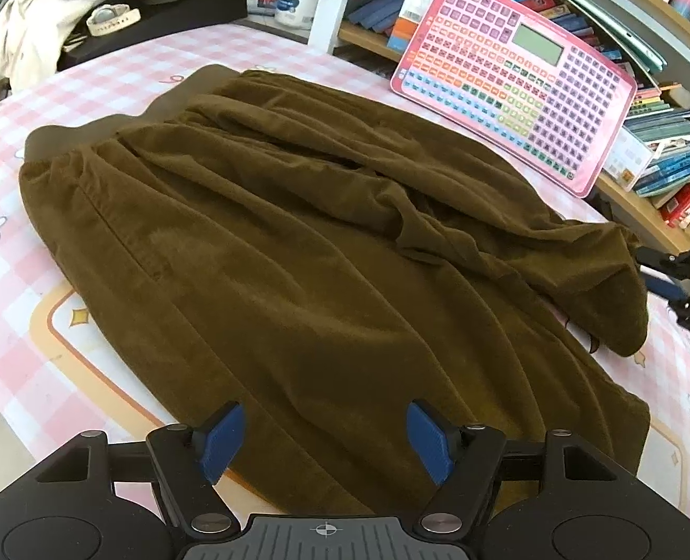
<question>checking depth order, pixel (99,187) or pixel (64,401) nearer the camera? Return JSON.</question>
<answer>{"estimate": "pixel (64,401)"}</answer>
<question>How far off is pixel (79,58) from pixel (99,187)? [cm] No need to be exact. Return JSON.</question>
<answer>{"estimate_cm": 37}</answer>
<question>Can you tell me which is farther away, pixel (300,231) or pixel (79,58)? Return JSON.</question>
<answer>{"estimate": "pixel (79,58)"}</answer>
